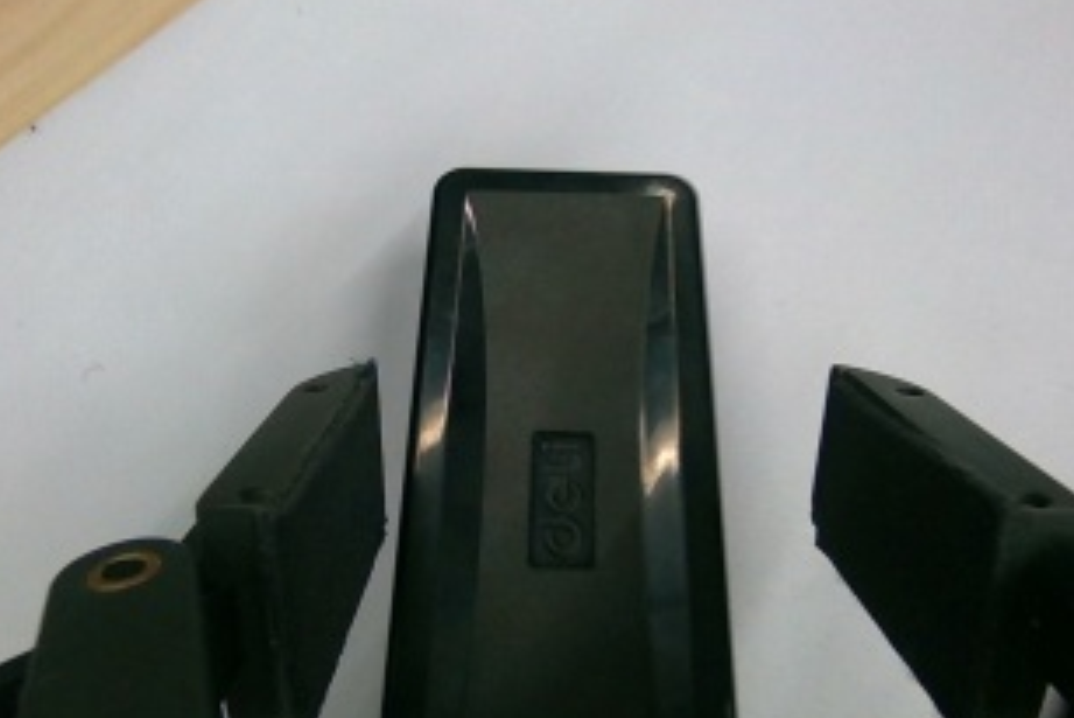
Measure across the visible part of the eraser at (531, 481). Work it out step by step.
True span ≈ 4.9 cm
Edges: (407, 481), (715, 481)
Span in the image = 715 - 407 = 308 px
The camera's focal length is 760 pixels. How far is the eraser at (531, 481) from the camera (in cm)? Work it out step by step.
Distance from the camera = focal length · true span / span in the image = 760 · 4.9 / 308 = 12.1 cm
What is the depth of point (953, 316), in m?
0.167
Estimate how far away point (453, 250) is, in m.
0.138
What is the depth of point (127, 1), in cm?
21.6
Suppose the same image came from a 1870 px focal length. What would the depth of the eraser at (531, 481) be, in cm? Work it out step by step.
Distance from the camera = focal length · true span / span in the image = 1870 · 4.9 / 308 = 29.8 cm
